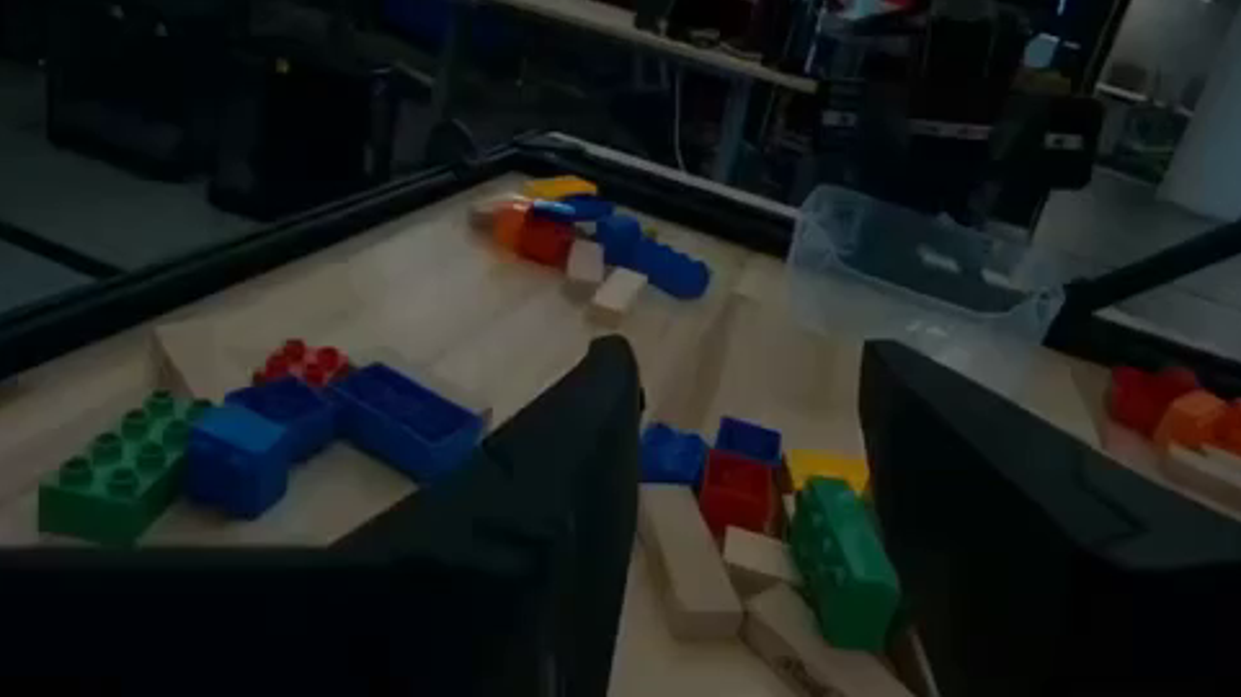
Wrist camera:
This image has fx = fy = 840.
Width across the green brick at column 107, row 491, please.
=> 3.7 centimetres
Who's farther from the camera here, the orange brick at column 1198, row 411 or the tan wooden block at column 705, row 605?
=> The orange brick
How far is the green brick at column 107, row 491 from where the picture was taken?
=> 28.6 centimetres
